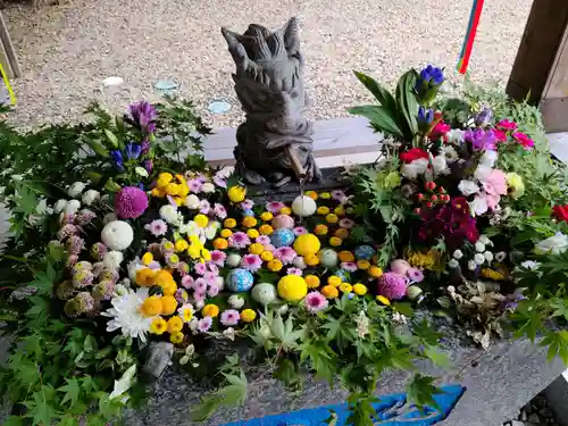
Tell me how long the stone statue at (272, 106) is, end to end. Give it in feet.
1.2 ft

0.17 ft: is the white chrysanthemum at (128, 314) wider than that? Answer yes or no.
yes

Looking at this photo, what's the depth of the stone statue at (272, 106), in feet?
5.7 ft

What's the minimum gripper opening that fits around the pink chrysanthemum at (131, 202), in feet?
0.2 ft

